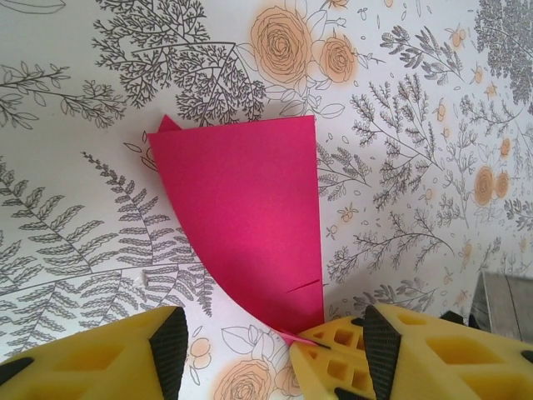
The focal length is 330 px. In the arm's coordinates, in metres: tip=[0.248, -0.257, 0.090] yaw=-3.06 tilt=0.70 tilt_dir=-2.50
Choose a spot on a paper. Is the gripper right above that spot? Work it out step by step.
Paper: pixel (239, 182)
Going straight down, the gripper lands at: (182, 260)
Error right in the image ≈ 0.027 m
Error up in the image ≈ 0.036 m
Image right, in the arm's axes = (cos(yaw), sin(yaw)) = (cos(-3.06), sin(-3.06)) = (-0.997, -0.082)
Image up, in the arm's axes = (-sin(yaw), cos(yaw)) = (0.082, -0.997)
Move = error right · image right + error up · image up = 0.027 · (-0.997, -0.082) + 0.036 · (0.082, -0.997) = (-0.024, -0.038) m
Goal = tip + move = (0.248, -0.257) + (-0.024, -0.038) = (0.224, -0.295) m
Length of the move = √((-0.024)² + (-0.038)²) = 0.045 m
Lined up (within 0.02 m)? 0.045 ≥ 0.02, so no
